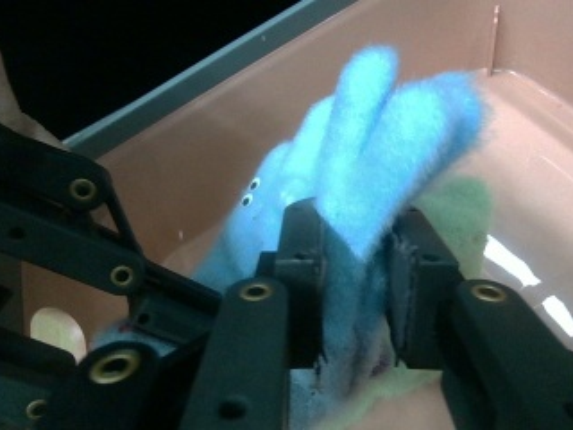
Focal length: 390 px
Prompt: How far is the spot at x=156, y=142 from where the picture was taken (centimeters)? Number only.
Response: 18.1

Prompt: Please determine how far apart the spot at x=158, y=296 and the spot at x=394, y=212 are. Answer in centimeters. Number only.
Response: 5.6

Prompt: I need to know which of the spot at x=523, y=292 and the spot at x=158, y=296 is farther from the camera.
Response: spot at x=523, y=292

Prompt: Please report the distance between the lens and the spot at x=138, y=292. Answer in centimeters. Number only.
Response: 8.7

